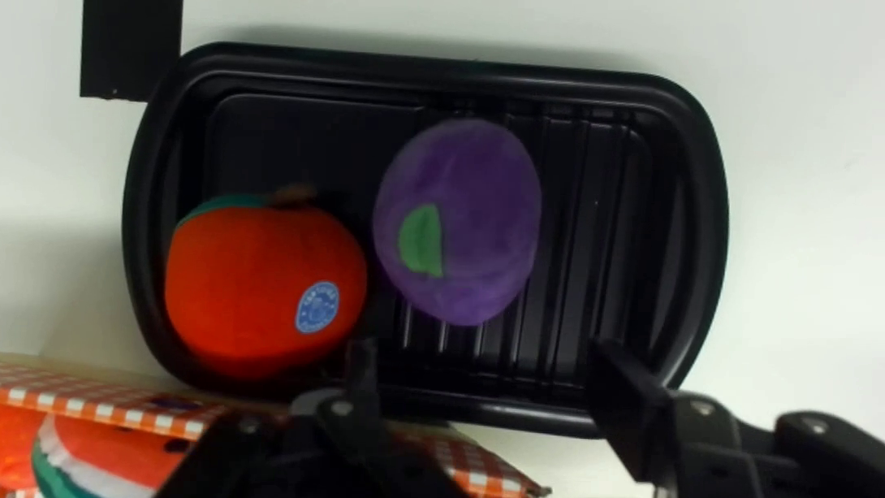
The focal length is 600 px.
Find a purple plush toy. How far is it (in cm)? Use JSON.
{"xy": [459, 218], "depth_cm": 22.2}
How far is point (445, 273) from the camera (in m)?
0.228
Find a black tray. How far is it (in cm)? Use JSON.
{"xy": [707, 202], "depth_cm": 24.1}
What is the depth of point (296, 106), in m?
0.280
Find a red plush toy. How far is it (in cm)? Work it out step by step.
Position in the image: (264, 287)
Endpoints: (164, 302), (366, 269)
Apparent size = sqrt((366 - 164)^2 + (302 - 269)^2) = 205 px
Physical size ≈ 8.4 cm
Distance from the camera = focal length * physical size / apparent size = 600 * 8.4 / 205 = 24.6 cm
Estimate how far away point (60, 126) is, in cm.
29.6
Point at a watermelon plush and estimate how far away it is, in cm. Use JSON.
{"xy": [106, 463], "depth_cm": 21.4}
